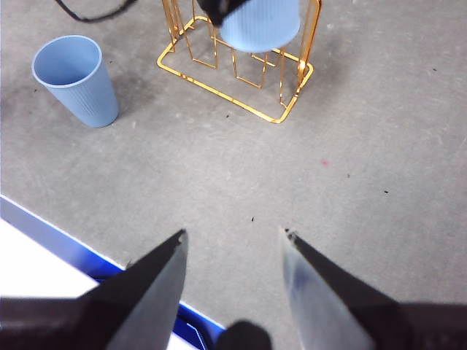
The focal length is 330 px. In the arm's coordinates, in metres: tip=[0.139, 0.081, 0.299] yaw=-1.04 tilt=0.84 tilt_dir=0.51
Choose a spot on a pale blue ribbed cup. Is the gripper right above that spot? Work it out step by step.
Pale blue ribbed cup: at (68, 65)
Where the gripper would land: (229, 312)
Gap right in the picture ≈ -0.226 m
Gap up in the picture ≈ 0.301 m
Picture right, in the arm's axes = (cos(yaw), sin(yaw)) = (cos(-1.04), sin(-1.04)) = (0.506, -0.862)
Picture up, in the arm's axes = (-sin(yaw), cos(yaw)) = (0.862, 0.506)
Move = gap right · picture right + gap up · picture up = -0.226 · (0.506, -0.862) + 0.301 · (0.862, 0.506) = (0.145, 0.347) m
New position = tip + move = (0.139, 0.081) + (0.145, 0.347) = (0.284, 0.428) m
Distance to move = √(0.145² + 0.347²) = 0.376 m
Lined up (within 0.02 m)? 0.376 ≥ 0.02, so no
